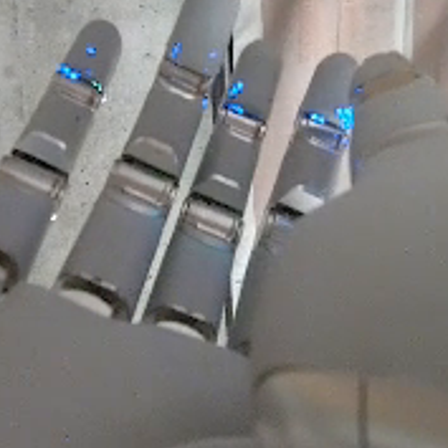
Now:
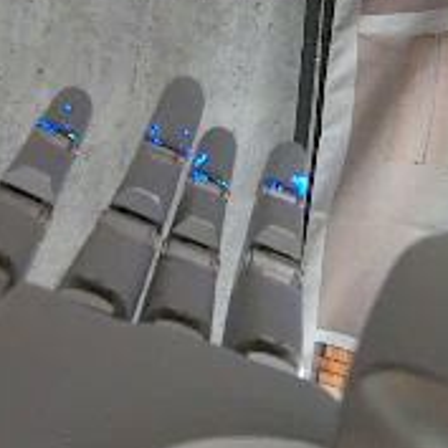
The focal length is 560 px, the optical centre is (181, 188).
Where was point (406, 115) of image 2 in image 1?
[313, 8]
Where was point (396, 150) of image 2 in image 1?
[308, 48]
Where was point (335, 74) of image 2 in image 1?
out of view
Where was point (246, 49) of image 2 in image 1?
out of view
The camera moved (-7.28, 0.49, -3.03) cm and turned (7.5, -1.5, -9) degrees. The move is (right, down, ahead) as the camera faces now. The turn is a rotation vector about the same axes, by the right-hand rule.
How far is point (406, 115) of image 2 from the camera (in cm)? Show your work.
Match in image 1: (313, 8)
Lens distortion: small, but non-square pixels can throw off triangulation
Depth by eye ≈ 58.0 cm
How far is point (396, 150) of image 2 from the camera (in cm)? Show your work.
Match in image 1: (308, 48)
Lens distortion: small, but non-square pixels can throw off triangulation
Depth by eye ≈ 59.0 cm
